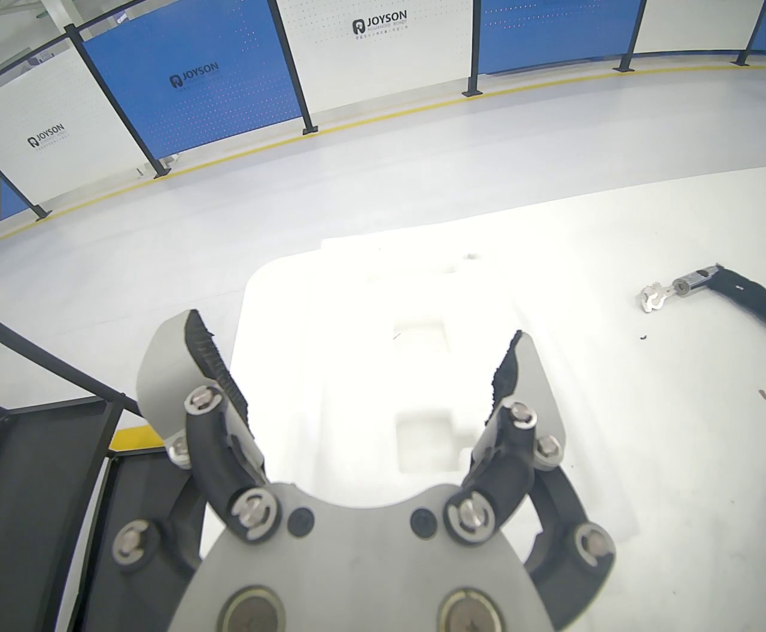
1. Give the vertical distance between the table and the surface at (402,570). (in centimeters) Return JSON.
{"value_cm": 17.5}
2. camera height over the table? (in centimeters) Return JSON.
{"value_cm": 24.3}
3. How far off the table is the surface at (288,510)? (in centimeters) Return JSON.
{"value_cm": 17.4}
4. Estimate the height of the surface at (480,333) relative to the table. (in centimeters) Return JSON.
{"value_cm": 3.6}
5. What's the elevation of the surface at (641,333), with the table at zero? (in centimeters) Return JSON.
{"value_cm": 0.0}
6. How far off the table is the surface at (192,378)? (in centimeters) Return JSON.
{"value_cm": 17.3}
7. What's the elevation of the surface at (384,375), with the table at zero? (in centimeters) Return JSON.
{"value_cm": 3.6}
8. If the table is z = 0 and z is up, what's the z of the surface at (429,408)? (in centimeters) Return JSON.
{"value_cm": 3.5}
